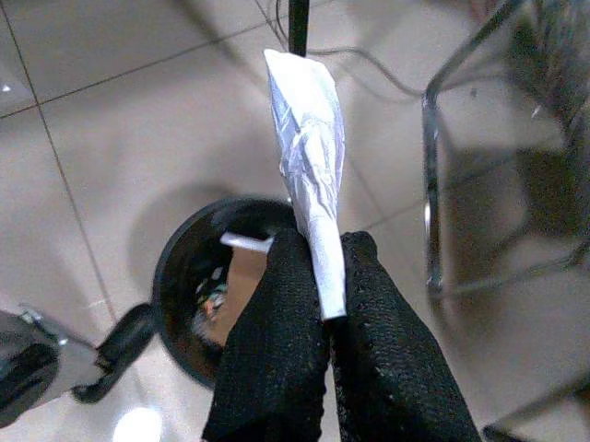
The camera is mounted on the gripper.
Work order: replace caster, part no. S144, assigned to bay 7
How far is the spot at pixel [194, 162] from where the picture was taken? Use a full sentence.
The spot at pixel [194, 162] appears at a camera distance of 774 mm.
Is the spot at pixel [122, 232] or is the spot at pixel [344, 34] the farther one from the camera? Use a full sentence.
Between the spot at pixel [122, 232] and the spot at pixel [344, 34], the greater distance from the camera belongs to the spot at pixel [344, 34].
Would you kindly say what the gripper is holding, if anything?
A crumpled white wrapper.
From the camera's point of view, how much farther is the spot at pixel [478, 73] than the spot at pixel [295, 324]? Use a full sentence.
The camera's distance to the spot at pixel [478, 73] is greater than its distance to the spot at pixel [295, 324] by 802 mm.
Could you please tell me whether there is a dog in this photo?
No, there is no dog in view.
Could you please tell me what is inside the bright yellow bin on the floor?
The bin is actually black rather than yellow, and it has some litter inside, including a flat brown piece.
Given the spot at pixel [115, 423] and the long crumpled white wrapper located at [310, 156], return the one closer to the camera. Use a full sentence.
From the camera's viewpoint, the closer of the spot at pixel [115, 423] and the long crumpled white wrapper located at [310, 156] is the long crumpled white wrapper located at [310, 156].
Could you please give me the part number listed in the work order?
S144
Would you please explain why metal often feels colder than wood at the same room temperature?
Metal conducts heat away from your skin faster than wood does.
